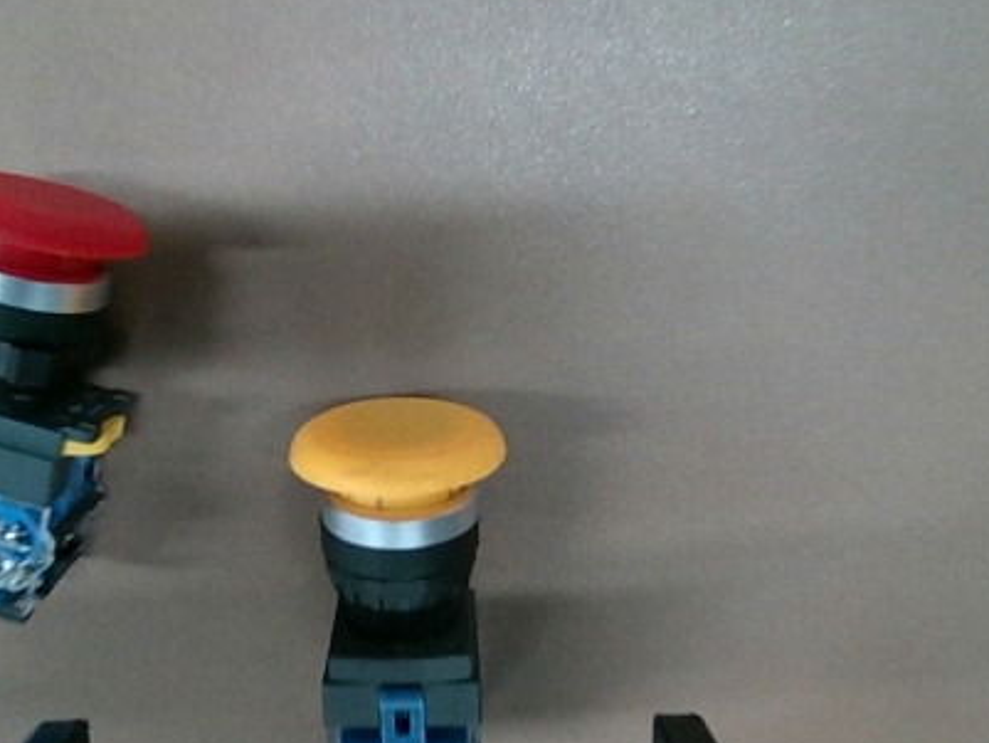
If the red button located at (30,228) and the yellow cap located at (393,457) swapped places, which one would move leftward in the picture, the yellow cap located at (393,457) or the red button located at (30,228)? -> the yellow cap
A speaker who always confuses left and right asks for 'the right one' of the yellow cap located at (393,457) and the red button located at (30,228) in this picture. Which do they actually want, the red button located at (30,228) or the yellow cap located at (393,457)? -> the red button
